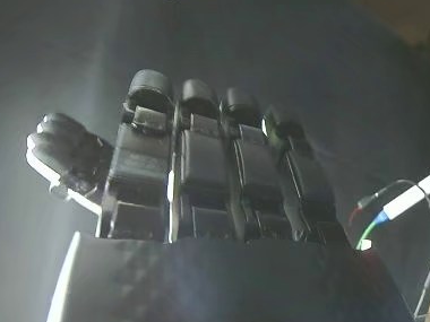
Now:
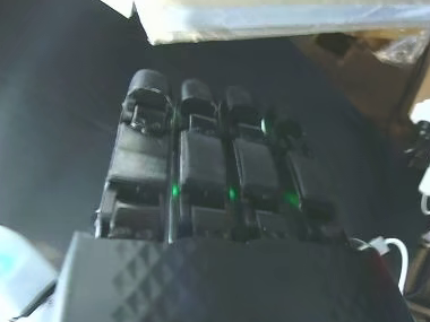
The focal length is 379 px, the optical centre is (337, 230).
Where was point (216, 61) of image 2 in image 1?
[254, 10]
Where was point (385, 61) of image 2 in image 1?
out of view
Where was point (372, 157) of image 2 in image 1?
[418, 81]
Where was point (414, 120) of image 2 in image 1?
out of view
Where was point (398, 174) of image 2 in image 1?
out of view
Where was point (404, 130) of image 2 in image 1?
out of view
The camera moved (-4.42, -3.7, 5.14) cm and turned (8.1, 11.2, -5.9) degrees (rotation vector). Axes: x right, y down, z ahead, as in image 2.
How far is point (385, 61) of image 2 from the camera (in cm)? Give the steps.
Same point in image 1: out of view, so can't triangulate
Depth ≈ 91.9 cm
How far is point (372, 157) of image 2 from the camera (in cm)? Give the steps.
Same point in image 1: (418, 81)
Lens distortion: small
Without the rotation = (418, 81) rotated by (-8.1, -11.2, 5.9) degrees = (352, 148)
Shift in x = 352 − 372 = -20 px
Pixels from centre = 352 − 337 = 15 px
Depth = (focal length × move right − pixels from centre × move ahead) / shift = (379 × (-4.42) − 15 × 5.14) / (-20) = (-1675.18 − 77.1) / (-20) = -1752.28 / (-20) = 87.6 cm
